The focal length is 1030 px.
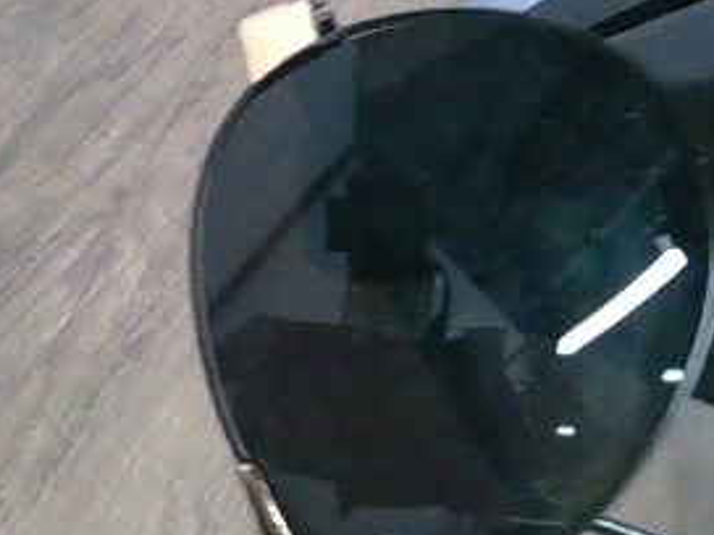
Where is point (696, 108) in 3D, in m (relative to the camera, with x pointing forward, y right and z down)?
(0.112, 0.034, -0.016)

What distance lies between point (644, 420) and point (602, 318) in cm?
1.1

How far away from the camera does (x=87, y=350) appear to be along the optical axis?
295mm

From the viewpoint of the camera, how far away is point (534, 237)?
11.1 cm

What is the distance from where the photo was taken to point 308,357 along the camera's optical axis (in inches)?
4.40

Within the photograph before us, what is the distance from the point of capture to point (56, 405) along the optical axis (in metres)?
0.279

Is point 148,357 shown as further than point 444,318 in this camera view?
Yes

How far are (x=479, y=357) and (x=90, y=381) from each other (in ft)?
0.660

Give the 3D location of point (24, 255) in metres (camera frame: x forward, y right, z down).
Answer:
(0.297, -0.099, -0.004)

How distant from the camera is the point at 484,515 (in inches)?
4.40

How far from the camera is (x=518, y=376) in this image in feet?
0.366

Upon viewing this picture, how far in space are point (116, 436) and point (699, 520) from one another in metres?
0.265

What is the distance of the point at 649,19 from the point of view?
0.417 ft

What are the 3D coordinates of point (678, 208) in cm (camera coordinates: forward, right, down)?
(11.0, 3.2, -0.6)

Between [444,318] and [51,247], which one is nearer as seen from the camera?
[444,318]

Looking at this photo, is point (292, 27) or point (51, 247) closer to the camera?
point (292, 27)

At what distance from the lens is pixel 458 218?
0.110 metres

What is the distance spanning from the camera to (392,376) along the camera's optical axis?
112 millimetres

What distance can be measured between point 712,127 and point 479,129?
0.025m
